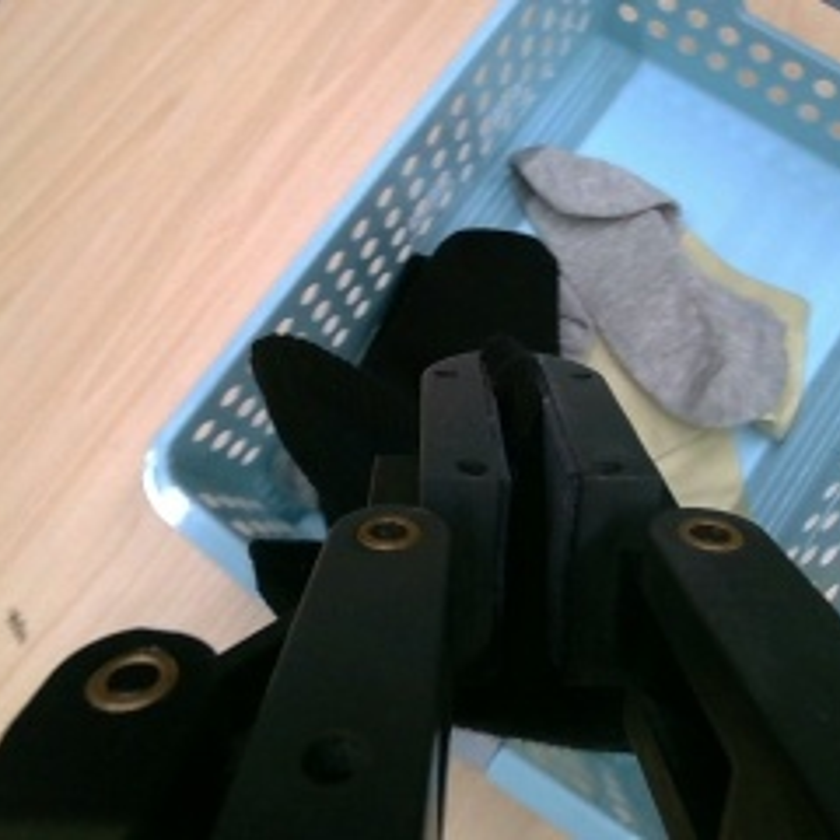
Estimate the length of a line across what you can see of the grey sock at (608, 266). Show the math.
Real size ≈ 14.6 cm
Edges: (511, 159), (746, 418)
Size in pixels = sqrt((746 - 511)^2 + (418 - 159)^2) = 350 px
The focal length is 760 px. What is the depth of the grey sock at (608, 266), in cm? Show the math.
Depth = focal length * real size / size in pixels = 760 * 14.6 / 350 = 31.7 cm
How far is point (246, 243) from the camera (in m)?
0.350
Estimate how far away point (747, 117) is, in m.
0.343
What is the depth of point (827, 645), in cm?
6.0
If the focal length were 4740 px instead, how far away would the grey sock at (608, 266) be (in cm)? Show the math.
Depth = focal length * real size / size in pixels = 4740 * 14.6 / 350 = 197.7 cm
